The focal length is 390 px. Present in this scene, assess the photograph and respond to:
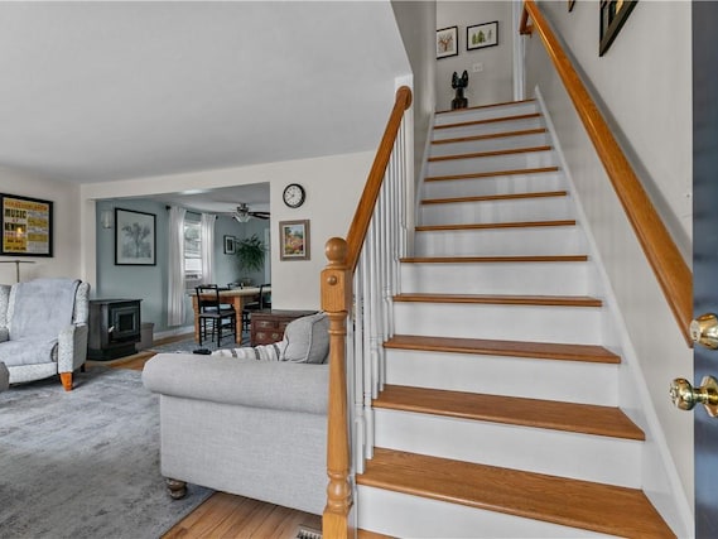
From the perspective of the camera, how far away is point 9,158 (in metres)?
4.04

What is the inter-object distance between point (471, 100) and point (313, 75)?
3532mm

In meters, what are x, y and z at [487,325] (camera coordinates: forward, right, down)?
(1.81, 0.59, 0.26)

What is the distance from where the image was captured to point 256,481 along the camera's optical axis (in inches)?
69.7

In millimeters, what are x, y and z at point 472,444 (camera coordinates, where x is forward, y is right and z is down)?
(1423, 411, 636)

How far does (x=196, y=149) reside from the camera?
391 centimetres

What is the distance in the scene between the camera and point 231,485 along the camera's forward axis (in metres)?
1.82

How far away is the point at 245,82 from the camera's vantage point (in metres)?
2.54

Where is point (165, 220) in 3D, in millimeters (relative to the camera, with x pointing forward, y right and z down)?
(6557, -3265, -830)

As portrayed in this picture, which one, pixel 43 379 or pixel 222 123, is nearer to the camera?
pixel 222 123

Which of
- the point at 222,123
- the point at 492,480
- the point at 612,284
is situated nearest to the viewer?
the point at 492,480

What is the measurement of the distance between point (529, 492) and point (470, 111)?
338 centimetres

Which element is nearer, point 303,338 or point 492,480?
point 492,480

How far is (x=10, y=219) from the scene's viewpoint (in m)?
4.46

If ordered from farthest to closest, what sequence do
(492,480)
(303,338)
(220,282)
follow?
(220,282) > (303,338) > (492,480)

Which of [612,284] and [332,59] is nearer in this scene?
[612,284]

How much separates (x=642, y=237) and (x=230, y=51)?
215 centimetres

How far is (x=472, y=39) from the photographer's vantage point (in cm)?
527

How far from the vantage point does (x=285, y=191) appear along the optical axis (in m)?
4.50

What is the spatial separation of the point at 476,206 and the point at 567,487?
1699mm

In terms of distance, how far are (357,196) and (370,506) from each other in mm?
3247

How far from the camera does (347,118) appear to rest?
127 inches

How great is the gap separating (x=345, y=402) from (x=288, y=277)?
334cm
